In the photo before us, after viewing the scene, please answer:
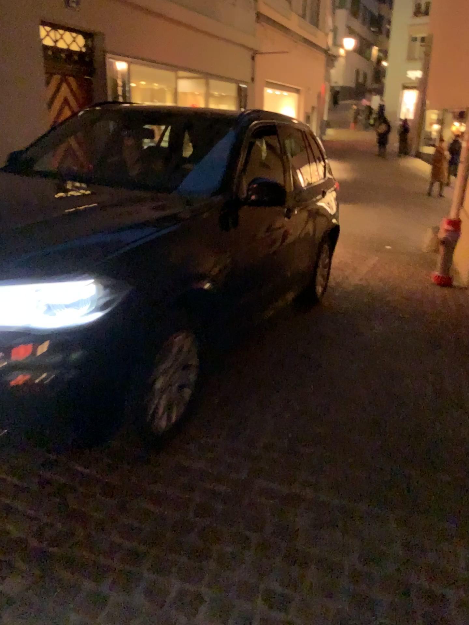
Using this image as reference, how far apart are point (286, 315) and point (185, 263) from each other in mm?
2378

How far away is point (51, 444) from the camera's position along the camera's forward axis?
2418 mm

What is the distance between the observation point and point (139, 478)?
228 cm

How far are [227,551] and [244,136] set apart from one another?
8.03ft

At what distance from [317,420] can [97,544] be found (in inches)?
52.5

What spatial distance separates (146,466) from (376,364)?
1870mm

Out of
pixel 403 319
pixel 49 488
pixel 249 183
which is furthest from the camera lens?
pixel 403 319

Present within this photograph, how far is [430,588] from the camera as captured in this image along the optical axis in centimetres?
165

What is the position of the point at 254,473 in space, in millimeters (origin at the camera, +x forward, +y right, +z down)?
(2309, 92, 754)

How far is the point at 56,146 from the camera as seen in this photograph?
3.75 m

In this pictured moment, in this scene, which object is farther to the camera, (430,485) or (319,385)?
(319,385)

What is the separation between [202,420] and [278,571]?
45.0 inches

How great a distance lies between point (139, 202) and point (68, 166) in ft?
3.47

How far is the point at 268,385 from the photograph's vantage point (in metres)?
3.22

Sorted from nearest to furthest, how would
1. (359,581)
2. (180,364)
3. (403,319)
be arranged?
(359,581) → (180,364) → (403,319)

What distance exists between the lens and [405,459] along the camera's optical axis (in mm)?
2385

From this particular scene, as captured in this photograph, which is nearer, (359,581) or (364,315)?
(359,581)

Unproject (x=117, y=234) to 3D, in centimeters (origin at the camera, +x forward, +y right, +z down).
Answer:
(223, -50, -31)

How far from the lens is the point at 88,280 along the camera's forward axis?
208 centimetres

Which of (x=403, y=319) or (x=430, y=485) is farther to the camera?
(x=403, y=319)

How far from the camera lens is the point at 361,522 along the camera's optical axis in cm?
196

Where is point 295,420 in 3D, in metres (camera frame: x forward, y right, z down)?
(2.79, 0.34, 0.62)

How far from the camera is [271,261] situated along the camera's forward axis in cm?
349
